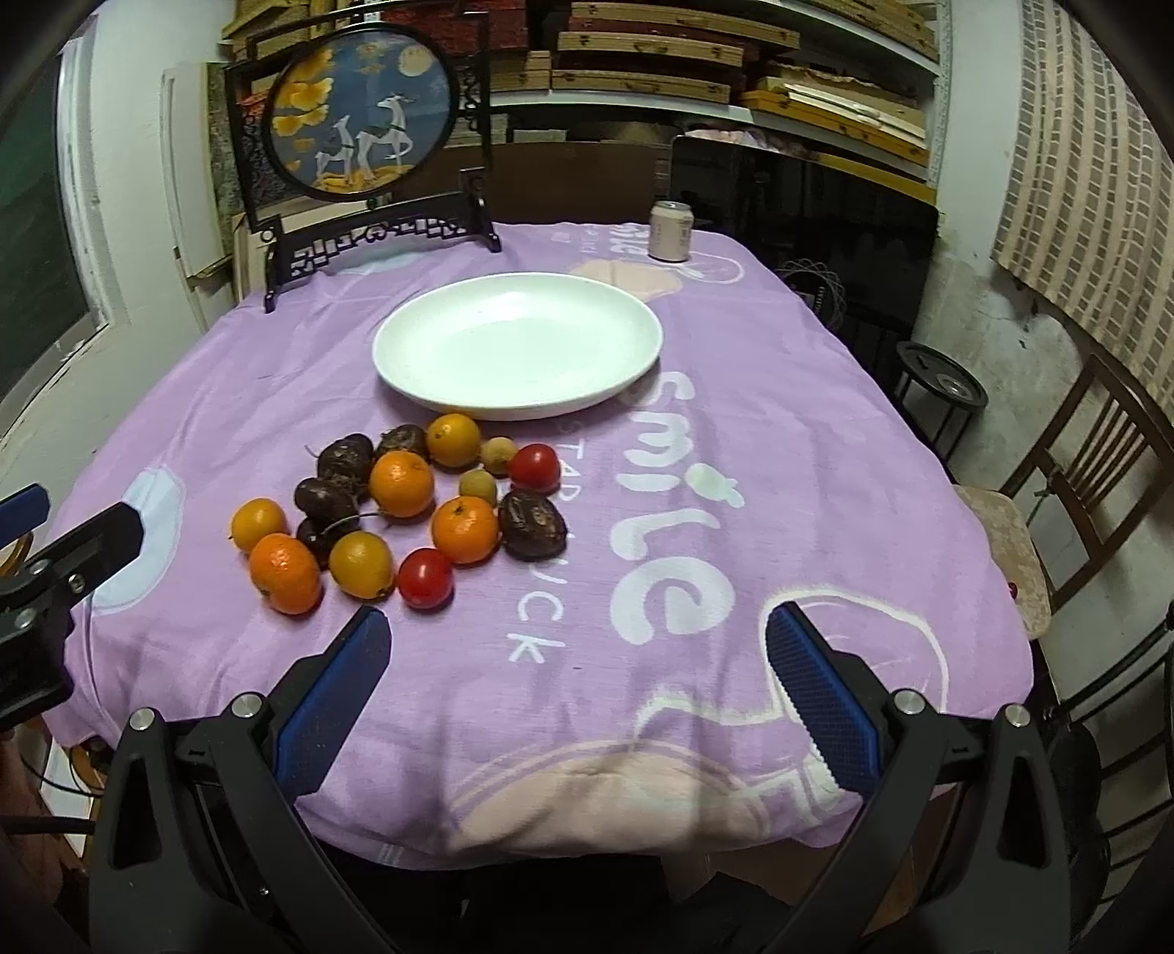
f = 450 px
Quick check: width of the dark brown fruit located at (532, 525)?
0.037 metres

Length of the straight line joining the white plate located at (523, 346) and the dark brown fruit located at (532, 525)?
0.225 metres

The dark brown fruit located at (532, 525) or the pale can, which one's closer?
the dark brown fruit

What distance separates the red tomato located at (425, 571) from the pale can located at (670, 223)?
0.598 metres

